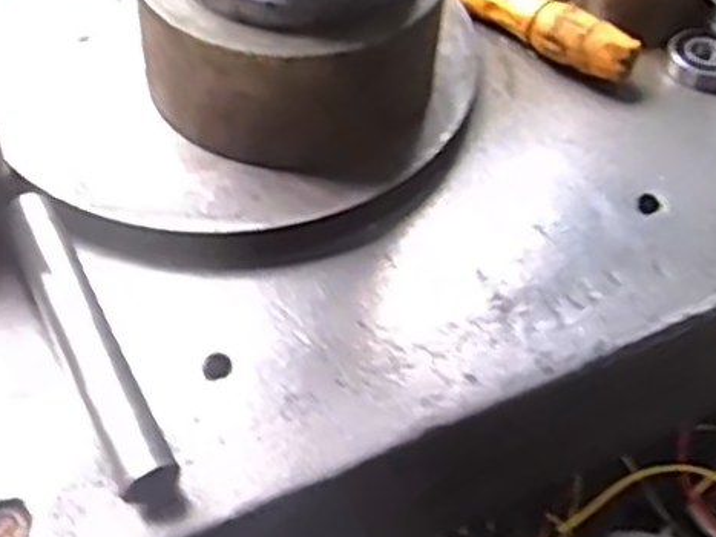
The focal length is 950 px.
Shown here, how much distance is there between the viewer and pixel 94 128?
462mm

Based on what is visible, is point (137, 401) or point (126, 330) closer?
point (137, 401)

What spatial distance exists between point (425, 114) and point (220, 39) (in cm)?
12.2

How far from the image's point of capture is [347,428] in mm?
385

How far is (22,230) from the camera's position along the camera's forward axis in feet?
1.350

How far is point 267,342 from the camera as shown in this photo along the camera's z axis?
41.1 cm

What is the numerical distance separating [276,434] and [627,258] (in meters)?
0.185

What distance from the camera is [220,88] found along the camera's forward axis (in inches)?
16.16

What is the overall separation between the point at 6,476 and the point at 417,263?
0.649 feet

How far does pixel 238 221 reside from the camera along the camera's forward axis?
16.68 inches

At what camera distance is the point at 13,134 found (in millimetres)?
457

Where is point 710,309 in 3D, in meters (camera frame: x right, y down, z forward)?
(0.156, 0.018, 0.434)

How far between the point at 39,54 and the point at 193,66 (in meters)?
0.126

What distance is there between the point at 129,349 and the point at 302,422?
3.29 inches

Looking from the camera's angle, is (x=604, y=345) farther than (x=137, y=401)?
Yes

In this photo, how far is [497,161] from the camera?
481 millimetres

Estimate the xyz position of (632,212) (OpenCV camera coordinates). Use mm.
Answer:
(132, -27, 467)

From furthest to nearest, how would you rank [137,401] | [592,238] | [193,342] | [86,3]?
[86,3] > [592,238] > [193,342] > [137,401]

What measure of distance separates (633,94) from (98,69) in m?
0.286

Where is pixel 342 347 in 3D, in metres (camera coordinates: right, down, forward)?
(-0.007, 0.033, 0.409)

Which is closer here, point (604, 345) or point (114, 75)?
point (604, 345)

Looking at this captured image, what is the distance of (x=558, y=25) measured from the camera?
51.0 centimetres

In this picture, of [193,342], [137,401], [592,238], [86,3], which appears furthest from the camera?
[86,3]
